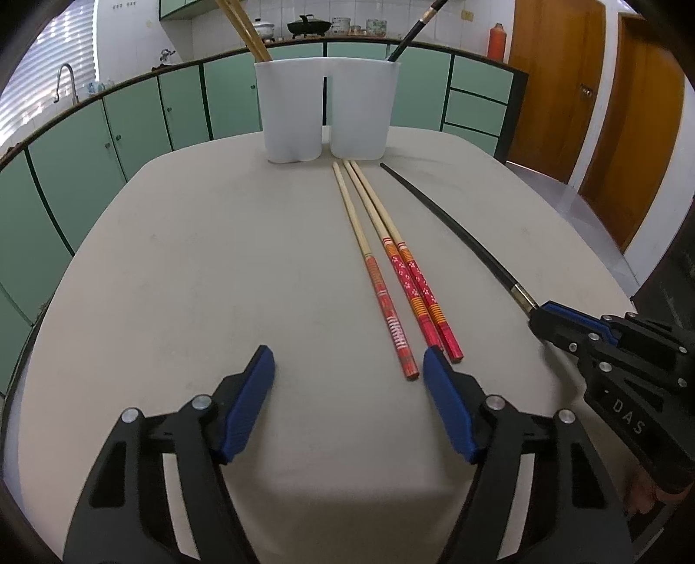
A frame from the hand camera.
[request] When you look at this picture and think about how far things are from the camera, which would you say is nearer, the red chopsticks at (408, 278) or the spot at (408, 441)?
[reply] The spot at (408, 441).
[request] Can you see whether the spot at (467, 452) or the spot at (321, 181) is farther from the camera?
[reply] The spot at (321, 181).
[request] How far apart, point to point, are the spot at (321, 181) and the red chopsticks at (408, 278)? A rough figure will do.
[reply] 6 inches.
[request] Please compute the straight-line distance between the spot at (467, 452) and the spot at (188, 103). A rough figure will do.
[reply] 84 inches.
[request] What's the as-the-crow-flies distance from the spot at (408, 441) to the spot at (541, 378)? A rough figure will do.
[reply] 3 inches.
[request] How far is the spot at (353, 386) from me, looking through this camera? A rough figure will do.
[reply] 5 inches.
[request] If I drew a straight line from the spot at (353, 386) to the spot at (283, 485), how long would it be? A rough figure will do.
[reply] 2 inches.
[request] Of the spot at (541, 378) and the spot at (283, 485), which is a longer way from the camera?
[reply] The spot at (541, 378).
